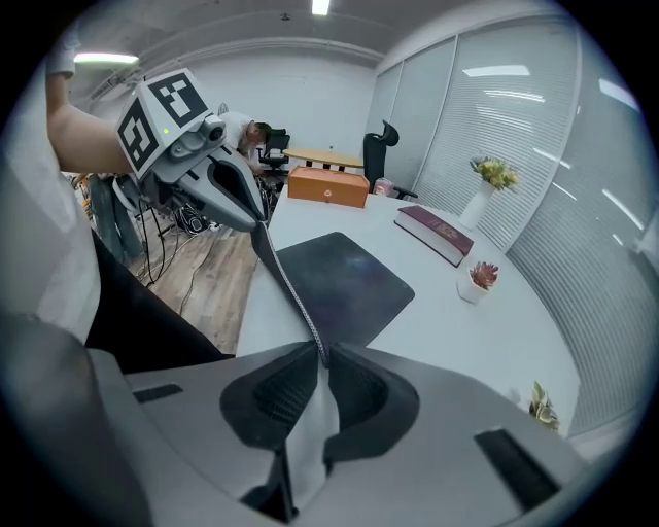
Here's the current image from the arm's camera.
Input: From where this photo was taken, how far away is the surface at (243, 213), in cm? Digits only.
Output: 16.2
Input: the depth at the surface at (284, 139), in cm? Digits only.
Output: 241.2
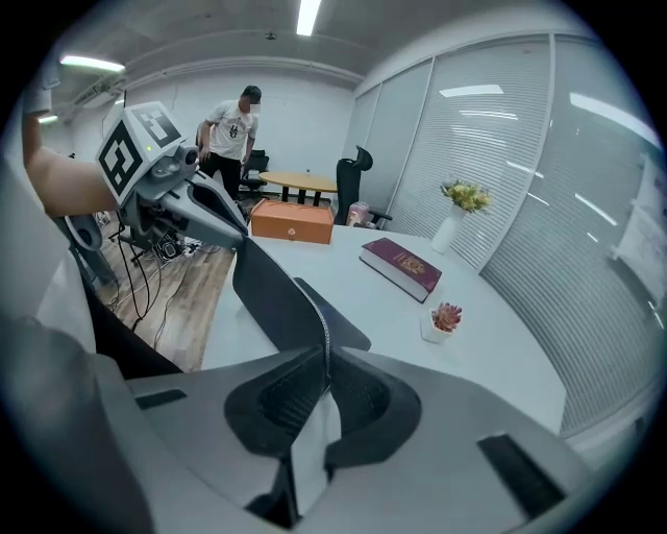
Input: From where this photo was taken, how far away is the surface at (367, 131), in cm? Digits only.
Output: 188.1
Input: the depth at the surface at (269, 195), in cm? Digits only.
Output: 301.9
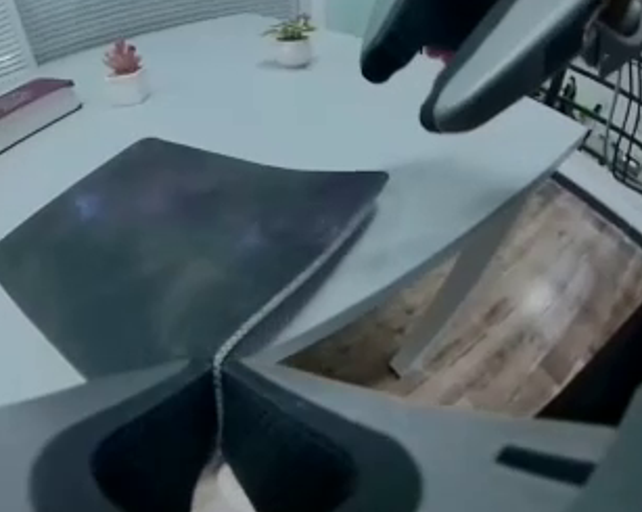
Input: From where this photo was taken, how far away is the surface at (164, 124), in cm? Digits only.
Output: 31.1
Input: the depth at the surface at (162, 345), in cm? Digits only.
Output: 14.9
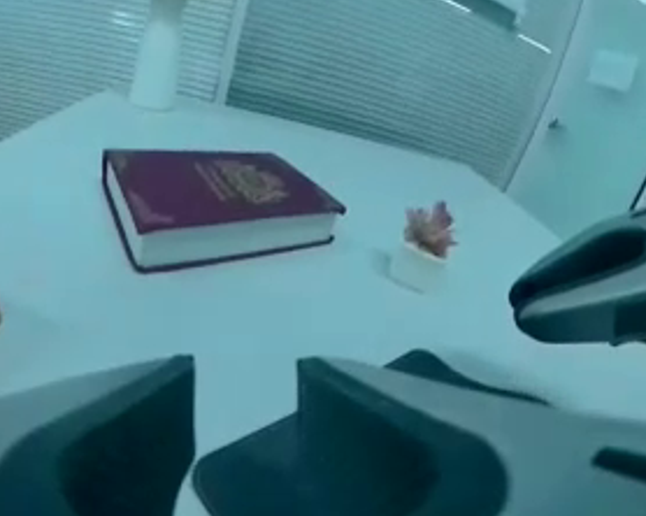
Input: From where this photo was taken, how far away is the surface at (424, 307), in cm? Digits only.
Output: 36.0
Input: the depth at the surface at (433, 412), in cm? Digits only.
Output: 7.9
